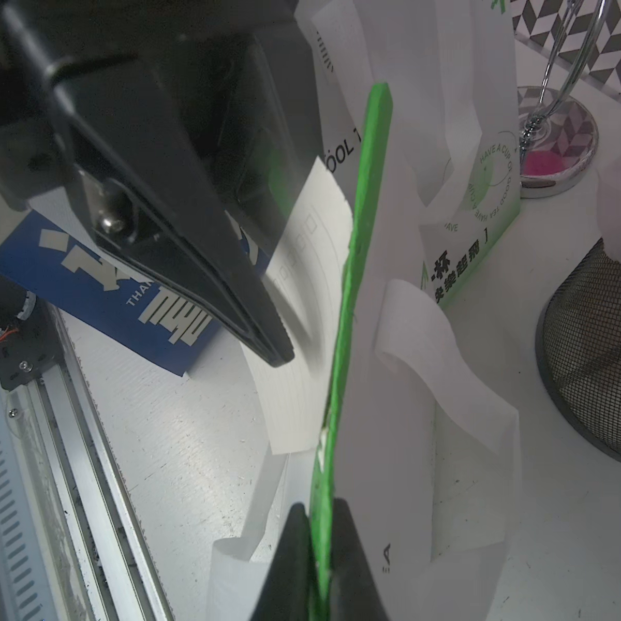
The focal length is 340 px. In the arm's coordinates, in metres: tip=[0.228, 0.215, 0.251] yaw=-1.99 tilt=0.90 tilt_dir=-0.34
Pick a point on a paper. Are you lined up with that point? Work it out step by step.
Paper: at (304, 272)
Spot straight below the gripper: (326, 505)
Gap right in the image ≈ 0.002 m
Gap up in the image ≈ 0.068 m
Image right, in the arm's axes = (cos(yaw), sin(yaw)) = (cos(-1.99), sin(-1.99)) = (-0.407, -0.913)
Image up, in the arm's axes = (-sin(yaw), cos(yaw)) = (0.913, -0.407)
Move = gap right · image right + gap up · image up = 0.002 · (-0.407, -0.913) + 0.068 · (0.913, -0.407) = (0.061, -0.030) m
Goal = tip + move = (0.228, 0.215) + (0.061, -0.030) = (0.289, 0.185) m
Length of the move = √(0.061² + (-0.030)²) = 0.068 m
Lined up (within 0.02 m)? 0.068 ≥ 0.02, so no
